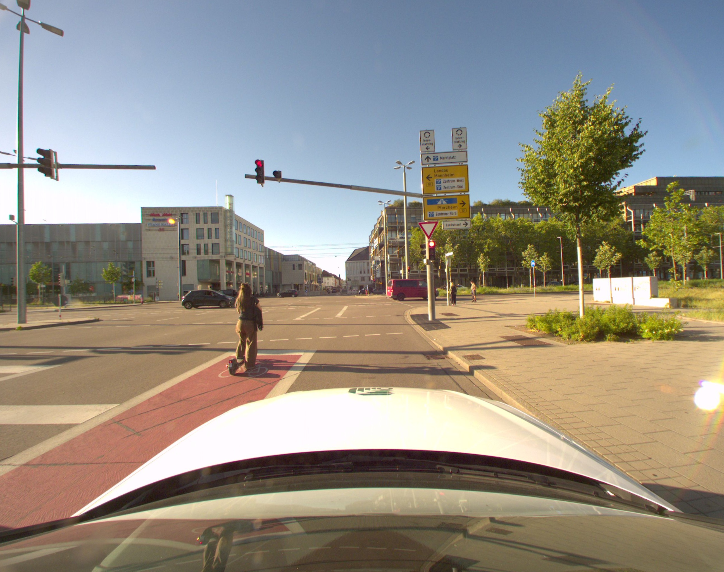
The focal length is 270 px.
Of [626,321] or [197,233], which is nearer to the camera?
[626,321]

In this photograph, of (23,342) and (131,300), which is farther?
(131,300)

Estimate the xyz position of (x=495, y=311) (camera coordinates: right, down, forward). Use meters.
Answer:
(6.33, 1.30, 13.35)

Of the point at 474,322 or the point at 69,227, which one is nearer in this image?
the point at 474,322

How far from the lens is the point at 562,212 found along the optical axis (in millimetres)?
7478

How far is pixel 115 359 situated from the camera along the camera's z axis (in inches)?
229

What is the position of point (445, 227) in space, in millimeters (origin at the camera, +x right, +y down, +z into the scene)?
(3189, -2309, 11091)

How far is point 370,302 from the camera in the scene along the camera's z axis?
2309cm

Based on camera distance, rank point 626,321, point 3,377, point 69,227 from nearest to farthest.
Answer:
point 3,377
point 626,321
point 69,227

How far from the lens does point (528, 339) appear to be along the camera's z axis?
657cm

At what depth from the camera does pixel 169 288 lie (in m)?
60.5

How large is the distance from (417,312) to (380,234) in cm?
6034

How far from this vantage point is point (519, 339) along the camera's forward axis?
656cm

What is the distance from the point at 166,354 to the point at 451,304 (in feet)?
54.1

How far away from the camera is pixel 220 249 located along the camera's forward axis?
61607 millimetres

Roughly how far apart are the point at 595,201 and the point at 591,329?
11.2 ft

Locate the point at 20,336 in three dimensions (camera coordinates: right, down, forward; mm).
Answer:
(-11548, 1712, 9038)

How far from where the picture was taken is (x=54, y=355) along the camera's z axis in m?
6.36

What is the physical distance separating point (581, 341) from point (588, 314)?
258 centimetres

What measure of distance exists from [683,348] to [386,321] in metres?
8.09

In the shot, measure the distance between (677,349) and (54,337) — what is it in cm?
1635

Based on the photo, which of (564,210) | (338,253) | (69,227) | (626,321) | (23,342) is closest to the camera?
(626,321)

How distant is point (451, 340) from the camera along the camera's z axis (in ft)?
23.5
